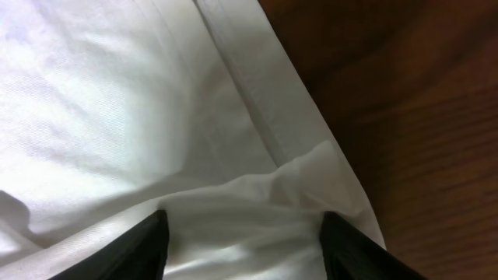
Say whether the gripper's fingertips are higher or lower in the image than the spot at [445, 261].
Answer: Higher
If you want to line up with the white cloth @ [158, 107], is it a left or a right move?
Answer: Left
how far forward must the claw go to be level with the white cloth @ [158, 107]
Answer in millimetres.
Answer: Approximately 21 mm
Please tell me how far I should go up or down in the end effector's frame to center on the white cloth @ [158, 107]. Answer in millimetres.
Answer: Up by 42 mm
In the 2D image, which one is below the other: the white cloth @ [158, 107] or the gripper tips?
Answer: The gripper tips
